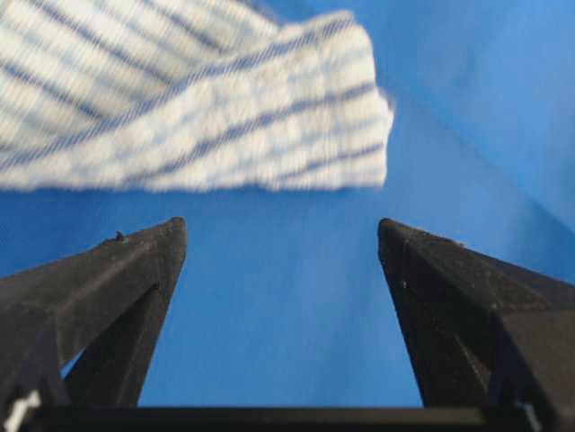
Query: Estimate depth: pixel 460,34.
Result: Somewhere near 30.7cm.
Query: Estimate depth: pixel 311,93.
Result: Somewhere near 20.4cm.
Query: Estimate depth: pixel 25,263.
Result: Somewhere near 18.2cm.
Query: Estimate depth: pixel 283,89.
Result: Somewhere near 19.9cm.
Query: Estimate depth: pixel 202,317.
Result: Somewhere near 21.0cm.
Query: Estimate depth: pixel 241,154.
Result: Somewhere near 20.5cm.
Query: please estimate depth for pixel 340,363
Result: It's about 23.9cm away.
